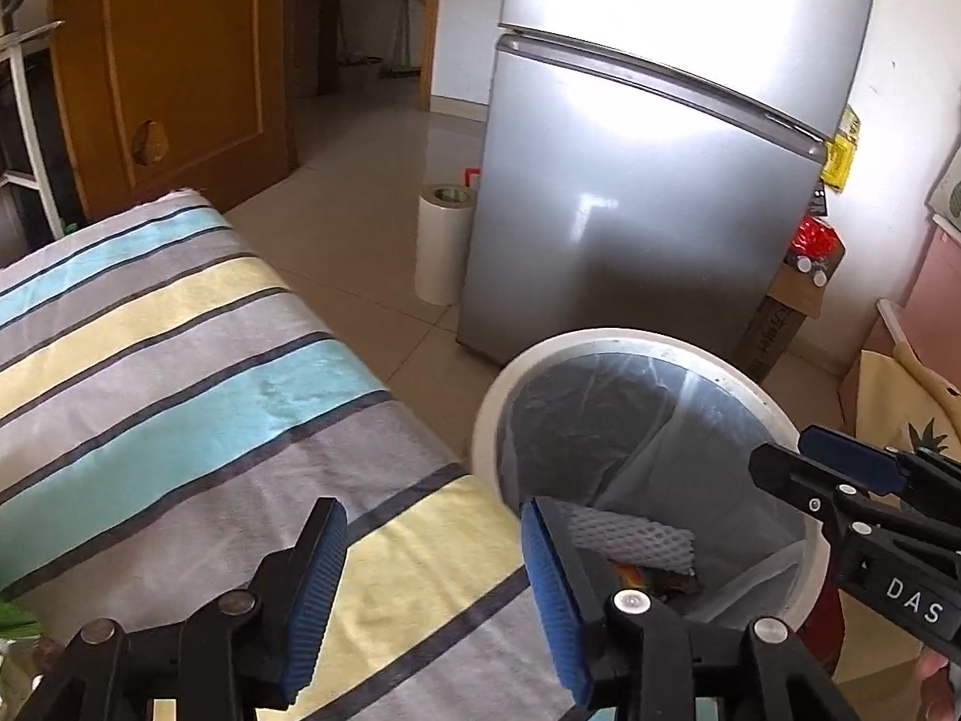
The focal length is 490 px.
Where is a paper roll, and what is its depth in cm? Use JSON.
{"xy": [444, 243], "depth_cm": 97.6}
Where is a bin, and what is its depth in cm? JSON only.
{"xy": [610, 341], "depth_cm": 33.1}
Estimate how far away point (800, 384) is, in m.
1.03
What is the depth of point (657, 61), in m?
0.47
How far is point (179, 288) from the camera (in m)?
0.27
